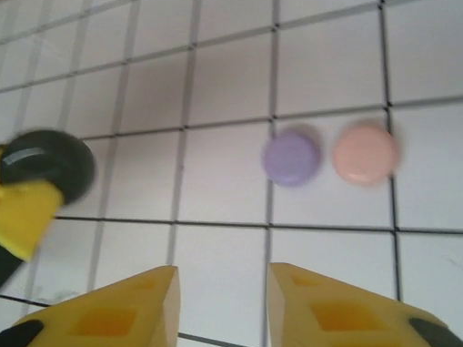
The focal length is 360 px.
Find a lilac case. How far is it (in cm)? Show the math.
Location: (292, 157)
Opposite edges: (264, 147), (317, 171)
Span in the image = √((317 − 264)² + (171 − 147)²) = 58 px
Physical span ≈ 4.9 cm
Depth = focal length × physical span ÷ span in the image = 360 × 4.9 ÷ 58 = 30.4 cm
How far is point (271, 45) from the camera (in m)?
0.364
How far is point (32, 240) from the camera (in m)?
0.178
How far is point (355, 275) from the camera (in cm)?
27.1
